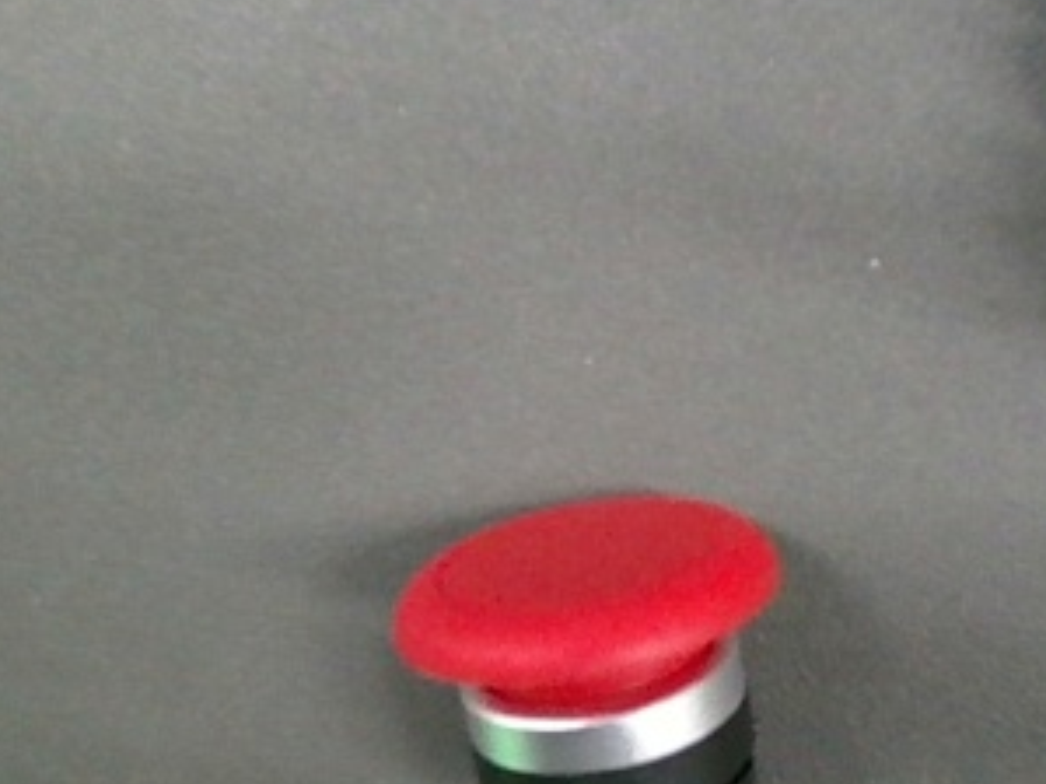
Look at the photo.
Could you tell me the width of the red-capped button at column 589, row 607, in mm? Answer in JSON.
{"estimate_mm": 37}
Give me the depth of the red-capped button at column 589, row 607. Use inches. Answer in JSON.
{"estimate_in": 5.1}
